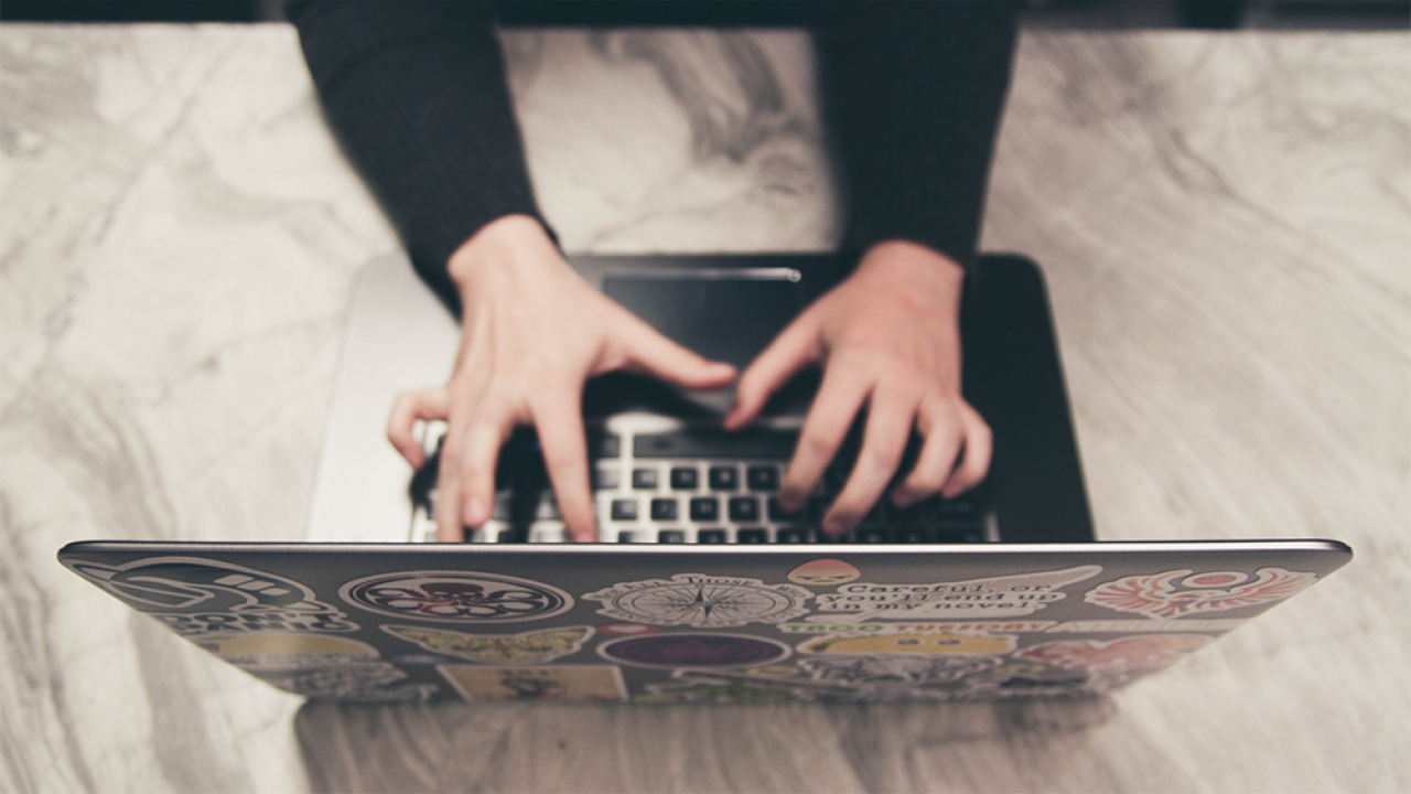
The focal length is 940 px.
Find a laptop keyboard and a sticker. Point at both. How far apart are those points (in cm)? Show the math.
Laptop keyboard: at (693, 493), depth ≈ 38.0 cm
Sticker: at (952, 597), depth ≈ 25.4 cm
Difference across the image ≈ 7.4 cm
Depth difference = 38.0 − 25.4 = 12.6 cm
Straight-line distance = √(difference across the image² + depth difference²) = √(7.4² + 12.6²) = 14.6 cm
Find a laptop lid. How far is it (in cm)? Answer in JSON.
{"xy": [701, 621], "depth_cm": 27.0}
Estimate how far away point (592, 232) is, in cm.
47.2
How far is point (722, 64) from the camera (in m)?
0.513
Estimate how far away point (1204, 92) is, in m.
0.509
